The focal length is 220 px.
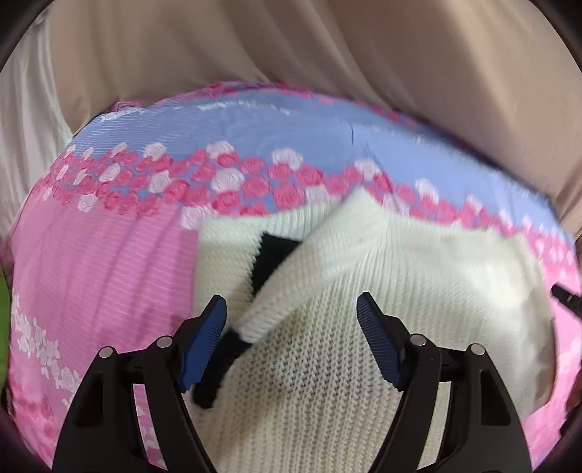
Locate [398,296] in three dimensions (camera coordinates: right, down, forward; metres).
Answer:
(0.079, 0.043, 0.145)

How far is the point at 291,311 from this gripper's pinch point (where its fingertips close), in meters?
0.02

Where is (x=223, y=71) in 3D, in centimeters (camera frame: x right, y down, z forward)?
(-14.4, -35.6, 37.1)

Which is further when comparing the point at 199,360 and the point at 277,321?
the point at 277,321

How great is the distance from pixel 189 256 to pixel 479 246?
31.3 cm

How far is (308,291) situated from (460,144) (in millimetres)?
505

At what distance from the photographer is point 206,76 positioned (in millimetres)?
376

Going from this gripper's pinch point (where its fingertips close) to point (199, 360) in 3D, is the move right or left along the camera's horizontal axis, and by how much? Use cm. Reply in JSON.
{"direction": "left", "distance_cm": 3.6}

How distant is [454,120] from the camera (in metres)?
0.31

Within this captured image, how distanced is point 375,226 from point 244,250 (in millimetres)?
113

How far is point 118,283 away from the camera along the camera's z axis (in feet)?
0.54

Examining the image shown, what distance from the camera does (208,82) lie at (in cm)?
39.4

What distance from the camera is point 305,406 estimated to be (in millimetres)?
104

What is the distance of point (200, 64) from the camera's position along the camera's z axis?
1.125ft

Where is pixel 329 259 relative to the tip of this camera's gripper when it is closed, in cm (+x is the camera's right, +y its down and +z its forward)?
(2.8, -1.8, 2.5)

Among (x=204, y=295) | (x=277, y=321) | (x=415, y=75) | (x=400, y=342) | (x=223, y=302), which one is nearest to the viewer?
(x=400, y=342)

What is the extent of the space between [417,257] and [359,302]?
95 mm

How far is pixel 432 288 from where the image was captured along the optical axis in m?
0.14

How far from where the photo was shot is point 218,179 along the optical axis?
9.40 inches

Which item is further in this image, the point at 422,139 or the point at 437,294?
the point at 422,139

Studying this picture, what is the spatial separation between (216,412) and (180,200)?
8.04 inches

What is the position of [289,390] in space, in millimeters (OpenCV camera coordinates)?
(0, 92, 111)

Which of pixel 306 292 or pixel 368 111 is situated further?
pixel 368 111

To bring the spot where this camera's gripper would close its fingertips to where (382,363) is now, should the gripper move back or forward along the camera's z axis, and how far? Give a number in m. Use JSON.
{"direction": "back", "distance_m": 0.054}

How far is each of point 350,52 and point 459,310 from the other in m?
0.41

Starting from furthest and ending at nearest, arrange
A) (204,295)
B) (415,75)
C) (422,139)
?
(422,139) > (415,75) > (204,295)

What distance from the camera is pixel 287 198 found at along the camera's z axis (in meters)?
0.23
